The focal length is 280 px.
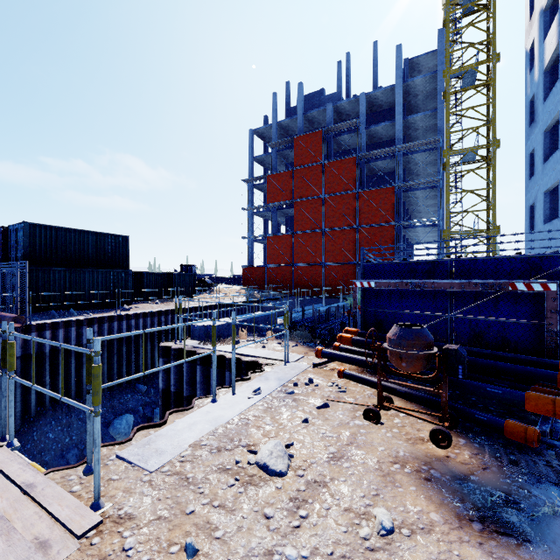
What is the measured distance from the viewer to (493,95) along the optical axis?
16.3 m

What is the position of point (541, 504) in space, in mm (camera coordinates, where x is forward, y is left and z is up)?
(2387, -2226, -1913)

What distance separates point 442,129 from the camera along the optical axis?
28.8 m

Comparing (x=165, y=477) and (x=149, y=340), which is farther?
(x=149, y=340)

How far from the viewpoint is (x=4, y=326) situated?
10.9 feet

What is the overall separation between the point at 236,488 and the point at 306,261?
32.0 meters

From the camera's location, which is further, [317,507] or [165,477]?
[165,477]

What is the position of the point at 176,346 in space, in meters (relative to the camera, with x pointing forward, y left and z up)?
(8.12, 3.01, -1.92)

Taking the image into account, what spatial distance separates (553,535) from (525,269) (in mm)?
4054

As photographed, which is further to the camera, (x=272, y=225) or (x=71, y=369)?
(x=272, y=225)

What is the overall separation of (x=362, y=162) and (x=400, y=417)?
33.7 m

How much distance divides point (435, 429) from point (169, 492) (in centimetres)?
285

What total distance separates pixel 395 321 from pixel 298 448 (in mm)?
4315

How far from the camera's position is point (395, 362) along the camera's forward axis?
11.6 feet

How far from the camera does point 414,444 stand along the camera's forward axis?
3.27 meters

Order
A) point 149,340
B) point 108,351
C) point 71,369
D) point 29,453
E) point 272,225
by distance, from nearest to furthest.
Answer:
point 29,453, point 71,369, point 108,351, point 149,340, point 272,225

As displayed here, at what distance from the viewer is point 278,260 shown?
1417 inches

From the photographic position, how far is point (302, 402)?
429 cm

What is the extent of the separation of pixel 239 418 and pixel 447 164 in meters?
19.7

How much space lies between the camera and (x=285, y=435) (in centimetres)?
338

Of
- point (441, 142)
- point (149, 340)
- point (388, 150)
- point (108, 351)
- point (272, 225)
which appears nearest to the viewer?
point (108, 351)

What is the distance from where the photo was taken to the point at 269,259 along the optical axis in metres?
36.7

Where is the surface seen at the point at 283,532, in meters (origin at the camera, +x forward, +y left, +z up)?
(2.12, -0.02, -1.91)
